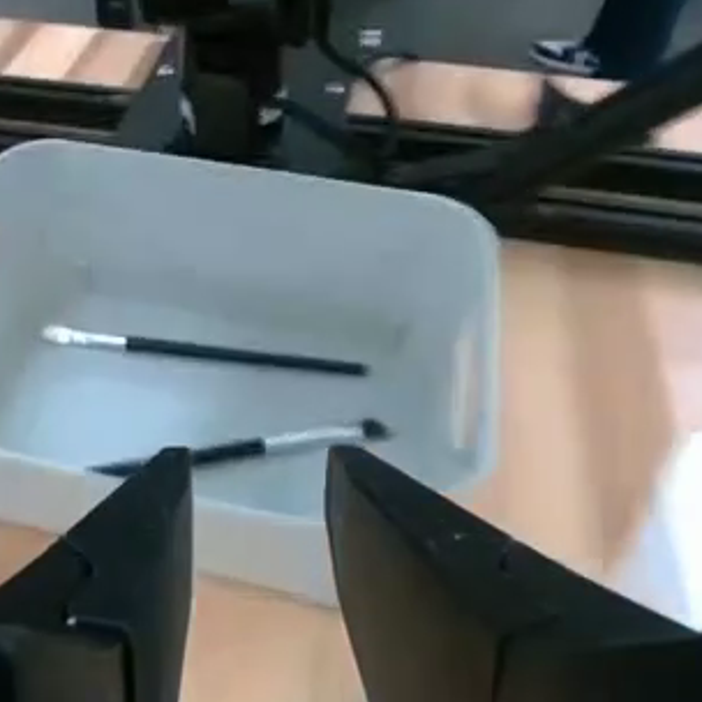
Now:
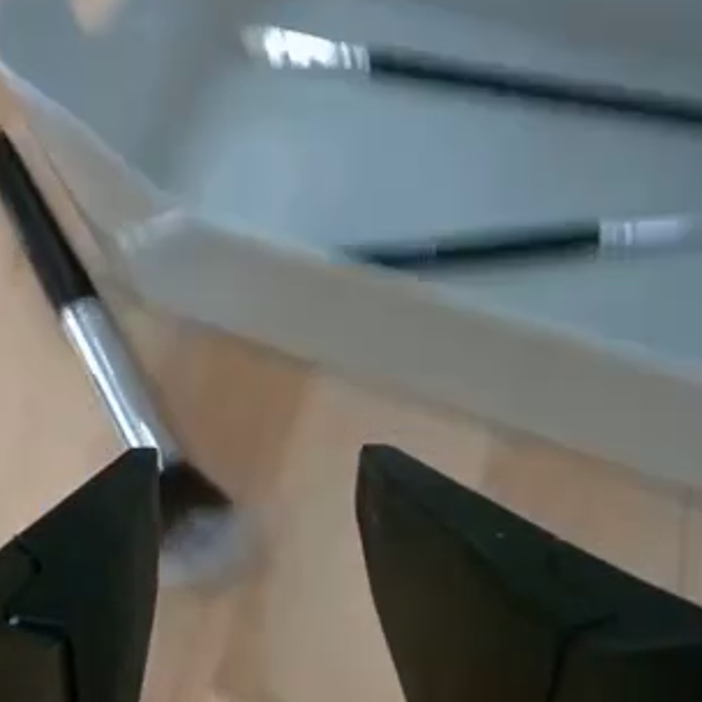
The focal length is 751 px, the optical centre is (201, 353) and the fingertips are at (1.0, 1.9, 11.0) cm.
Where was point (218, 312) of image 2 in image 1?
[18, 513]
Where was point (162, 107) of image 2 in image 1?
out of view
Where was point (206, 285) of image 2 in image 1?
[2, 492]
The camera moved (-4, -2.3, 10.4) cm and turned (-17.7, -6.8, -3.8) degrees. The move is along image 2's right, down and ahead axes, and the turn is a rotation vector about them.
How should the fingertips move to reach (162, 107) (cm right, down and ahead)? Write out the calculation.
Match in image 1: out of view, so can't triangulate
Depth by eye ≈ 21.2 cm
Right of the camera = (x − centre x) × depth / focal length = (162 − 201) × 21.2 / 751 = -1.1 cm
Down from the camera = (y − centre y) × depth / focal length = (107 − 353) × 21.2 / 751 = -6.9 cm
From the fingertips = (right, down, depth) − fingertips = (-1.1, -6.9, 21.2) − (1.0, 1.9, 11.0) = (-2.1, -8.8, 10.2) cm
Between the fingers? no
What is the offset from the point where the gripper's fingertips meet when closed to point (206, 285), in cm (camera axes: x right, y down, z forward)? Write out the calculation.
Match in image 1: (2, 492)
Lens distortion: small
Without the rotation = (2, 492) rotated by (17.7, 6.8, 3.8) degrees = (96, 247)
Shift in x = 96 − 206 = -110 px
Pixels from centre = 96 − 201 = -105 px
Depth = (focal length × move right − pixels from centre × move ahead) / shift = (751 × (-4) − (-105) × 10.4) / (-110) = (-3004 − (-1092)) / (-110) = -1912 / (-110) = 17.4 cm
Right of the camera = (x − centre x) × depth / focal length = (206 − 201) × 17.4 / 751 = 0.1 cm
Down from the camera = (y − centre y) × depth / focal length = (285 − 353) × 17.4 / 751 = -1.6 cm
From the fingertips = (right, down, depth) − fingertips = (0.1, -1.6, 17.4) − (1.0, 1.9, 11.0) = (-0.9, -3.5, 6.4) cm
Between the fingers? no
